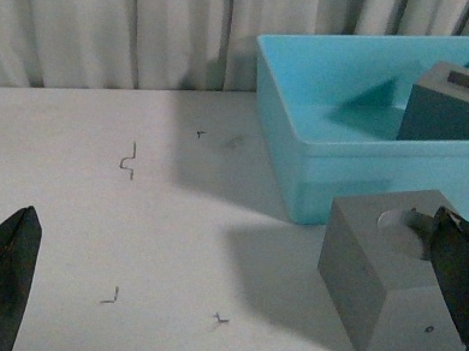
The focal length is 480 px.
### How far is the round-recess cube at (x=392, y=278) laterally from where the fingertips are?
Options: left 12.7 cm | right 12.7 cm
right 12.7 cm

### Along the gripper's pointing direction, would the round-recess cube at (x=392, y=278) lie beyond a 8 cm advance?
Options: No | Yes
Yes

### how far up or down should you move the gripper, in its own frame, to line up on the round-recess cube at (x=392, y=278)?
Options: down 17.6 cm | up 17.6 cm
down 17.6 cm

